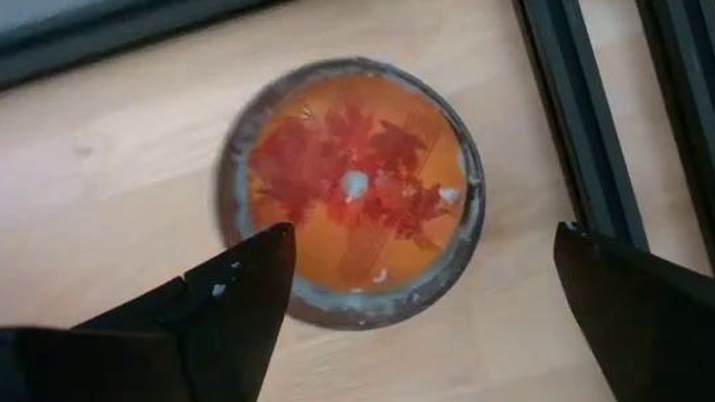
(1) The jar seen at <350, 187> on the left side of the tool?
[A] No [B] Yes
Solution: [B] Yes
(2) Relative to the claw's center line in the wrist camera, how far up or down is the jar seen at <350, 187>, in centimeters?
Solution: 0.5 centimetres up
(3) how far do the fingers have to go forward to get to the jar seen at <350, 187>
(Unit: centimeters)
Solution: 2.3 centimetres
